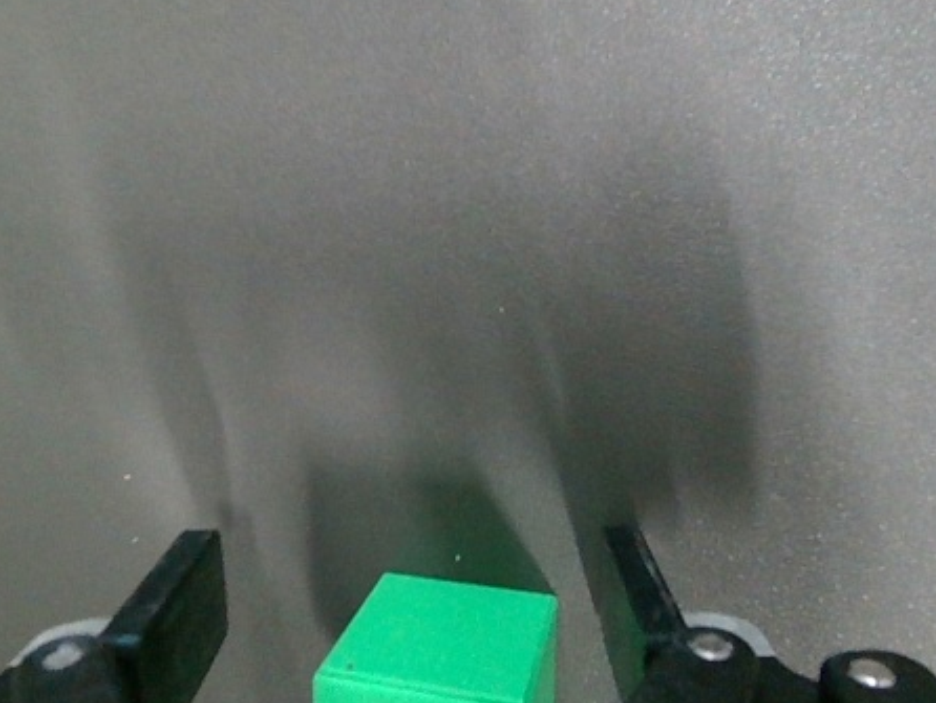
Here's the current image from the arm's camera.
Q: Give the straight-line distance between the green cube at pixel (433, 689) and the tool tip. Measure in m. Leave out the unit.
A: 0.042
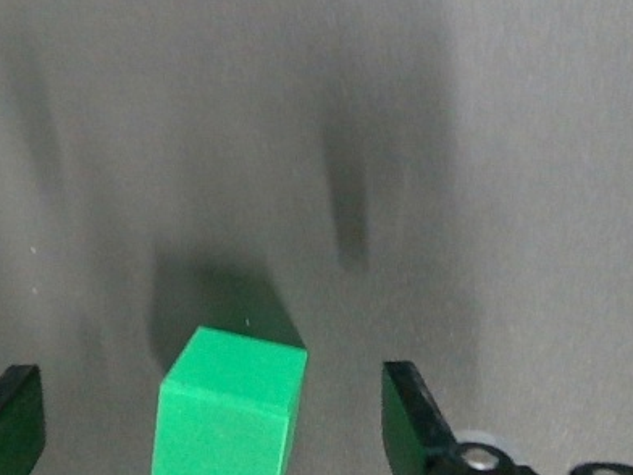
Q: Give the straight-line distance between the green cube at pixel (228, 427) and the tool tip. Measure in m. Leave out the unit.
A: 0.008
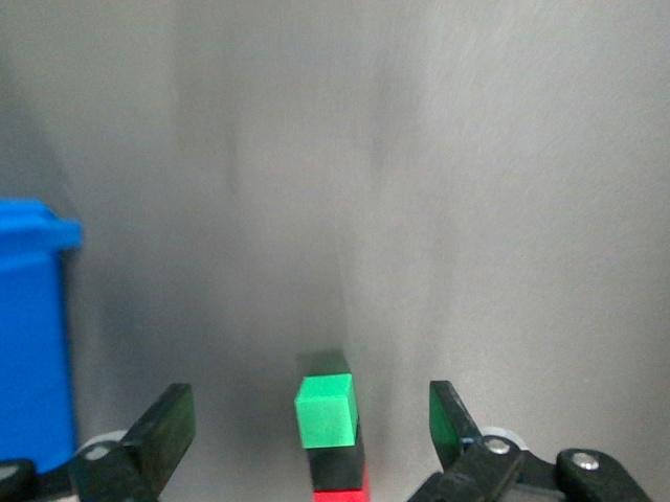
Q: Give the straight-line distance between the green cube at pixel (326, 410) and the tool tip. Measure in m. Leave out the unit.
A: 0.089
